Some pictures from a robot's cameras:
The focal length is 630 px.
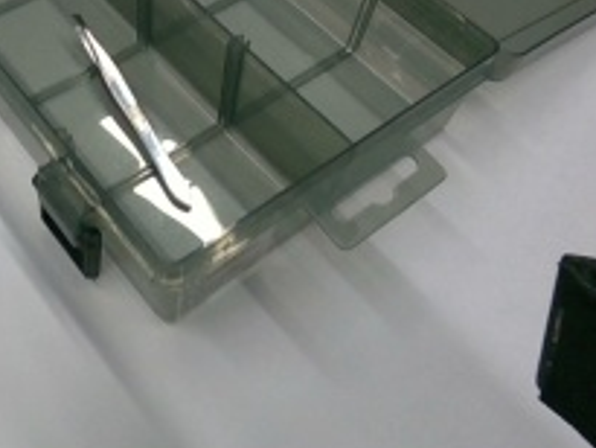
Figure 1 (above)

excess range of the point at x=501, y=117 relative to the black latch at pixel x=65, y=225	0.09 meters
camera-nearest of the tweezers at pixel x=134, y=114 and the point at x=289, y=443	the point at x=289, y=443
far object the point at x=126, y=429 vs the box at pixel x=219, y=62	the box at pixel x=219, y=62
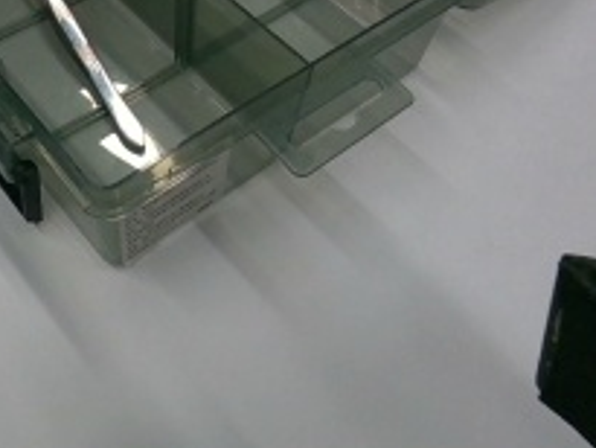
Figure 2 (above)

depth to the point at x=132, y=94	0.20 meters
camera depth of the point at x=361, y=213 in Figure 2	0.19 meters
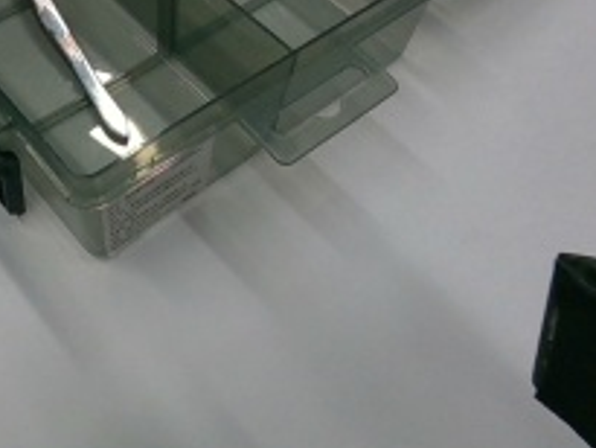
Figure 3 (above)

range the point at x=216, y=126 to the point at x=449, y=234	0.08 meters
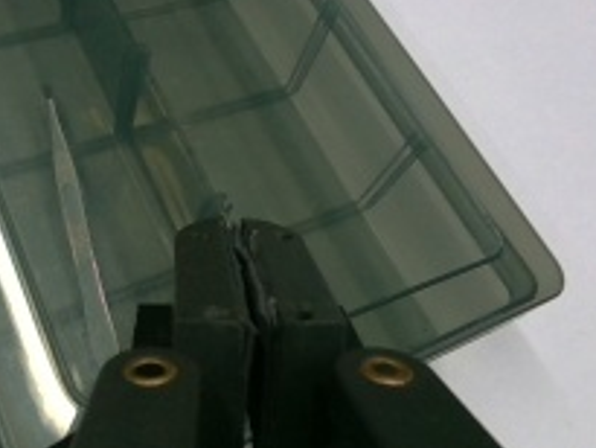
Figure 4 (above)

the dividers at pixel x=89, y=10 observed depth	0.19 meters
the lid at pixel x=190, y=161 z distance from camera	0.20 meters
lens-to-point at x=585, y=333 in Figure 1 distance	0.09 meters
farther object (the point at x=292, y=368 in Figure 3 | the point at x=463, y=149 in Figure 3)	the point at x=463, y=149 in Figure 3
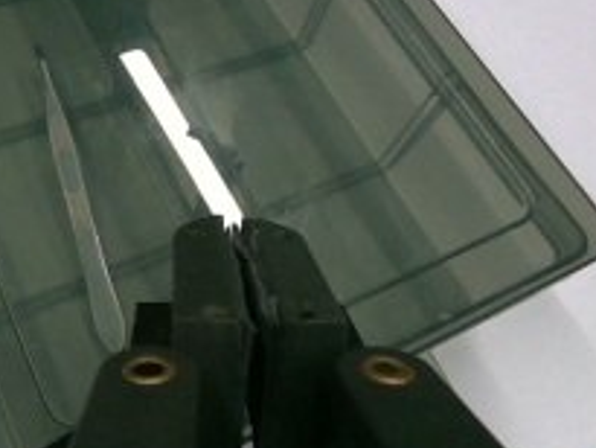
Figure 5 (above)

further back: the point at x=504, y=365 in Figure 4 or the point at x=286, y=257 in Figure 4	the point at x=504, y=365 in Figure 4
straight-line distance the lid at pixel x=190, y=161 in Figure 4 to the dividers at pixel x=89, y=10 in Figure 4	0.06 meters
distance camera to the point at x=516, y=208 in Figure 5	0.16 meters
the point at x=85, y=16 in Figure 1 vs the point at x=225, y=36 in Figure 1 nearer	the point at x=225, y=36 in Figure 1
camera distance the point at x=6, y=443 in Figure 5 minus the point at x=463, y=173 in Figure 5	-0.06 meters
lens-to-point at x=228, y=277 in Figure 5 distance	0.09 meters
